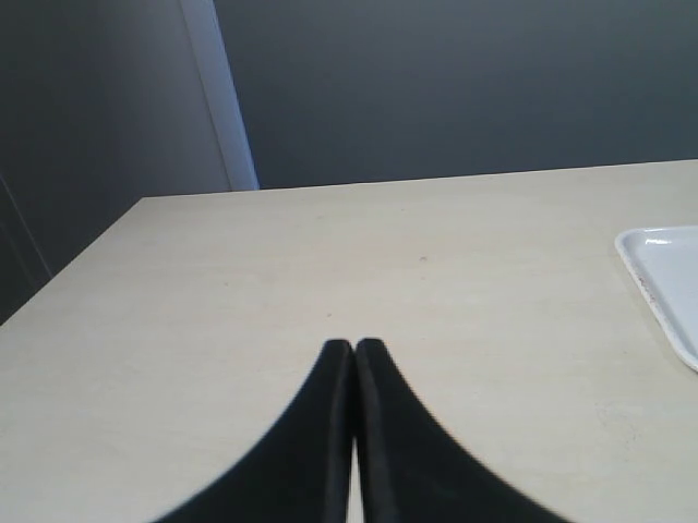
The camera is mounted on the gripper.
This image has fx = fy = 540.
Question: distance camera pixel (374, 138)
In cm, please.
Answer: 97.1 cm

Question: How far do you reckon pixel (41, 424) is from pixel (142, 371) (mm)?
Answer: 77 mm

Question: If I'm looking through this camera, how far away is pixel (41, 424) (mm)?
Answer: 405 mm

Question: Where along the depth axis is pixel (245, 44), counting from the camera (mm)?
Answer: 905 mm

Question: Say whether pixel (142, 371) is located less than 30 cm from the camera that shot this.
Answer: no

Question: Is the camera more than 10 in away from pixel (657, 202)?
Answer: yes

